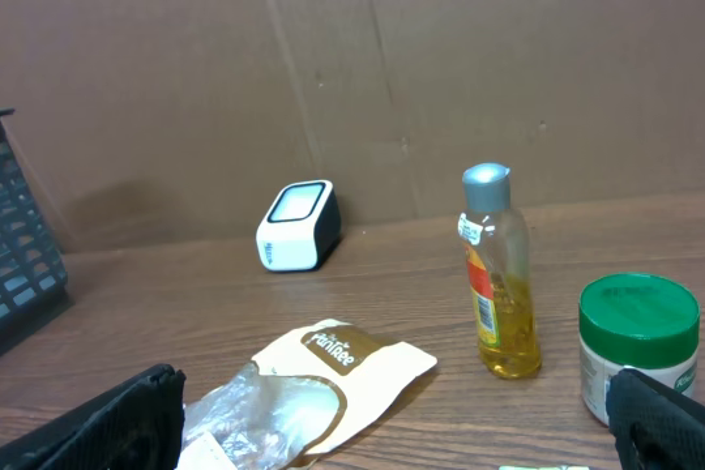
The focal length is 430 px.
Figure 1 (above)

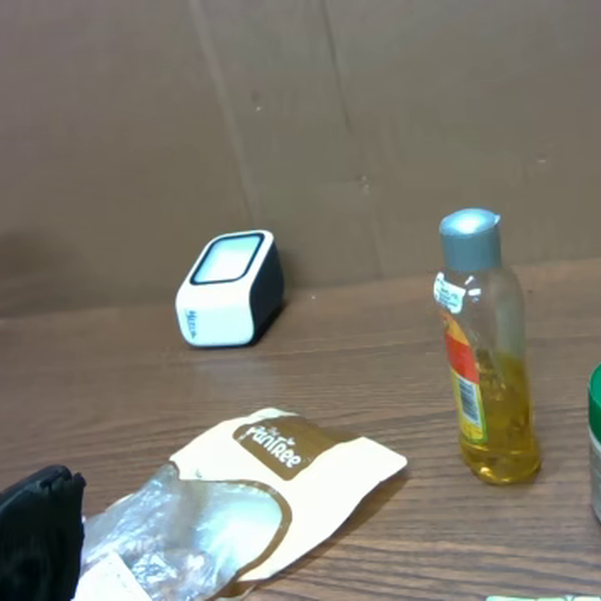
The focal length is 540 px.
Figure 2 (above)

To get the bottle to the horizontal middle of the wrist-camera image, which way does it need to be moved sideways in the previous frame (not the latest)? left
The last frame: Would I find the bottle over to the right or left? right
